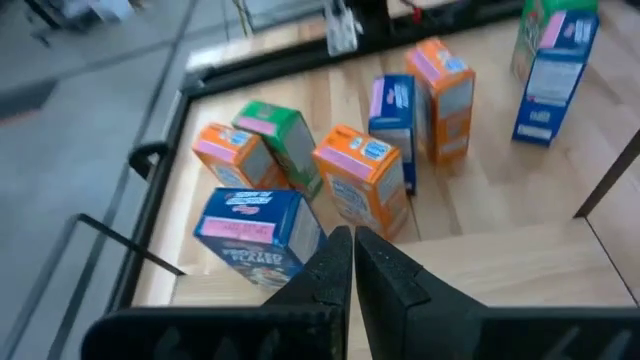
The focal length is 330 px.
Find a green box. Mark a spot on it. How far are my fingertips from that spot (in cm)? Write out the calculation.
Where the fingertips would meet: at (352, 239), depth ~ 11.0 cm
Green box: at (274, 121), depth ~ 33.5 cm
Ahead = object depth - fingertip depth = 33.5 - 11.0 = 22.5 cm
Right of the fingertips ~ -6.0 cm
Down from the fingertips ~ -8.3 cm
Straight-line distance = sqrt(ahead**2 + right**2 + down**2) = sqrt(22.5**2 + (-6.0)**2 + (-8.3)**2) = 24.7 cm
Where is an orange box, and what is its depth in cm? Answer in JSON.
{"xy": [358, 161], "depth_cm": 27.8}
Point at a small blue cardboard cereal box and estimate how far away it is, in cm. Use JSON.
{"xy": [258, 228], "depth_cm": 21.1}
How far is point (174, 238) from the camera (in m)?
0.441
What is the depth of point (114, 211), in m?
1.773
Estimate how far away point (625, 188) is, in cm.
32.5
